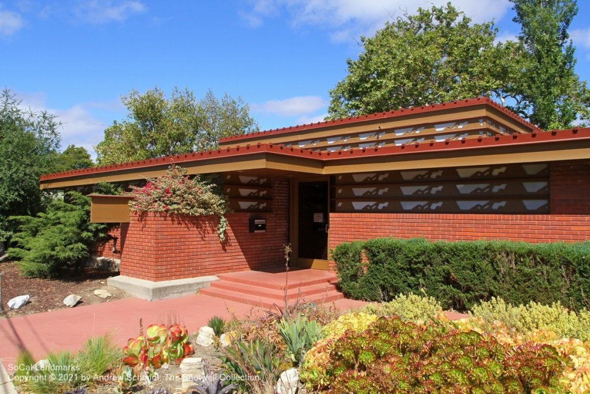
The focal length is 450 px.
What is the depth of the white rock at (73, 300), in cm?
892.6
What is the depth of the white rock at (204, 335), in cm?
608.6
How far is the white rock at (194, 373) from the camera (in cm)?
465.2
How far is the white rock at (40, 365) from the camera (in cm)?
467.6
